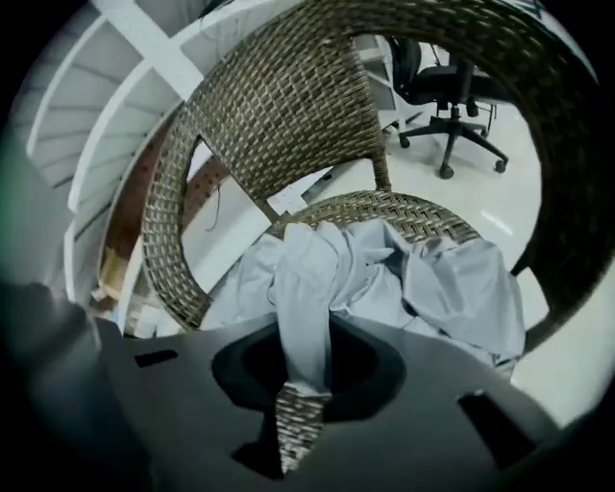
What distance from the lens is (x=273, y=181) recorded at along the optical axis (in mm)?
251

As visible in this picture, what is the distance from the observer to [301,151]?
8.37 inches

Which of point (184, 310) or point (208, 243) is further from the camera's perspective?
point (208, 243)

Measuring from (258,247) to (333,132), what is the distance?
8.60 inches

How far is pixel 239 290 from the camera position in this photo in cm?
20.0

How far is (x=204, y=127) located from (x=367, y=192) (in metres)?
0.308

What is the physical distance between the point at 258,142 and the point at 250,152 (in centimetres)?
2.2

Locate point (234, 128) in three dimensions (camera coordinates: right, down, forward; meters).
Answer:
(-0.126, -0.188, 0.185)

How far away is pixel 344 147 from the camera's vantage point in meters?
0.193

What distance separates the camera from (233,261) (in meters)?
0.767

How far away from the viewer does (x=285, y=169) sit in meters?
0.237

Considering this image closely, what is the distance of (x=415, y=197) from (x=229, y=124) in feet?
1.041

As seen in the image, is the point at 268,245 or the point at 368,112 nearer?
the point at 368,112

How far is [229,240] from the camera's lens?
0.816m

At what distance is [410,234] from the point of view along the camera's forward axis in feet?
0.523

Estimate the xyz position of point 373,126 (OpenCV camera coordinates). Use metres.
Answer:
(0.083, -0.159, 0.157)

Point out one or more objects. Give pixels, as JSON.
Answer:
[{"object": "grey garment", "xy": [433, 278]}, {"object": "wicker chair", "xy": [279, 106]}]
